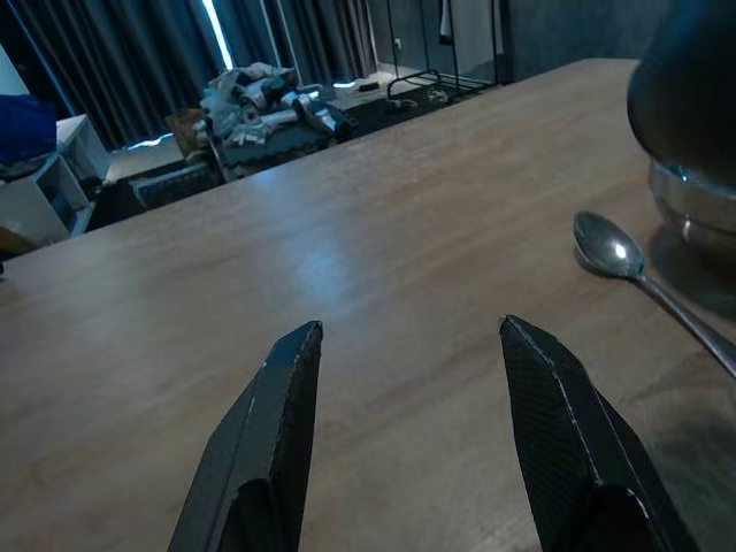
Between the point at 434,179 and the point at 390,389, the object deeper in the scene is the point at 434,179.
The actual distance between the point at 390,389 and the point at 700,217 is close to 7.9 inches.
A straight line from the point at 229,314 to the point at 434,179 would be 10.2 inches long.
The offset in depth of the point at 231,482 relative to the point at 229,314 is -11.7 inches.
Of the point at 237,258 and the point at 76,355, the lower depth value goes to the point at 76,355.
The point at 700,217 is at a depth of 10.5 inches.
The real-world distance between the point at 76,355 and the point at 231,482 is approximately 14.2 inches.
